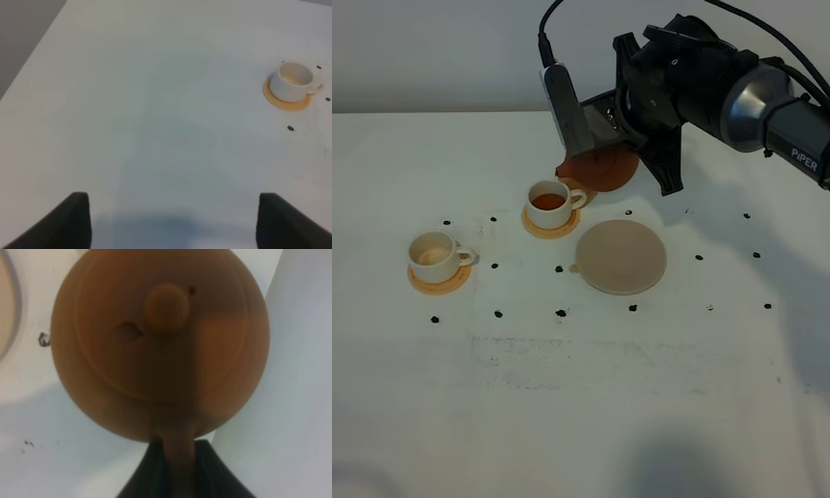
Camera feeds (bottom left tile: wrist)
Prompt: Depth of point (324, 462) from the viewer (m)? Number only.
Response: 0.385

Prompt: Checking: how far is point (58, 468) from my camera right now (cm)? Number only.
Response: 23.8

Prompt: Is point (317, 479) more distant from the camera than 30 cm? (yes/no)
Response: yes

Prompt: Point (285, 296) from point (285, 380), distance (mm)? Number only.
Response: 90

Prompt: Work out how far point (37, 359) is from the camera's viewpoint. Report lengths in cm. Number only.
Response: 19.6

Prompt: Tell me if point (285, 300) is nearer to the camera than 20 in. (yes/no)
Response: yes

